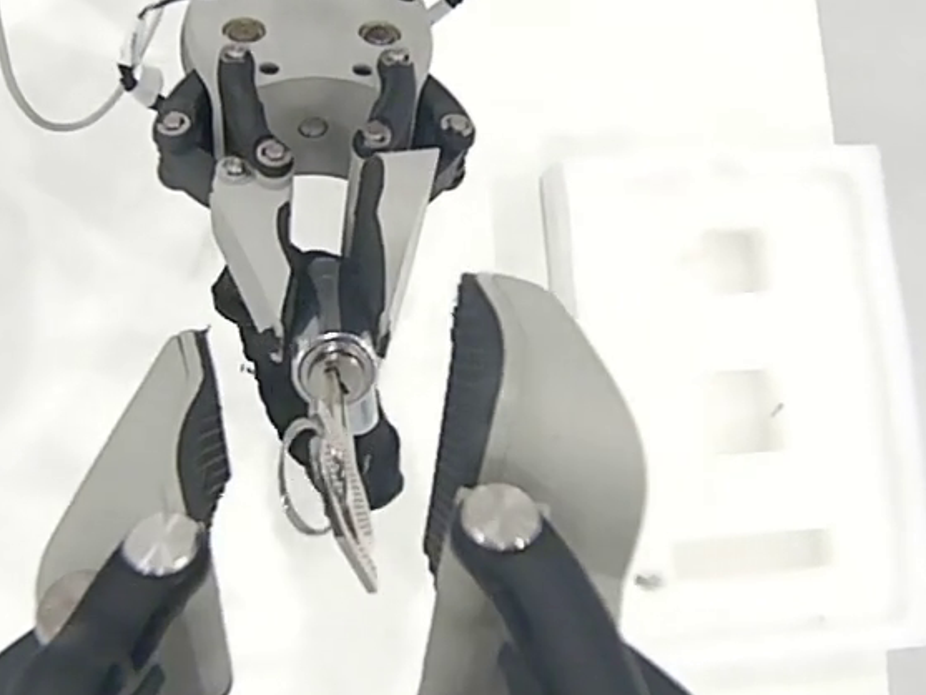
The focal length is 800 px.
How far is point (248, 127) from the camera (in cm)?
20.7
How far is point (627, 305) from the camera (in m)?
0.47
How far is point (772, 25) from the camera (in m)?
0.53
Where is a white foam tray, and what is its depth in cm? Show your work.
Position in the image: (735, 290)
Edge pixels: (709, 157), (773, 658)
Span in pixels = √((773 - 709)² + (658 - 157)²) = 505 px
Physical span ≈ 29.9 cm
Distance from the camera = focal length · physical span / span in pixels = 800 · 29.9 / 505 = 47.4 cm
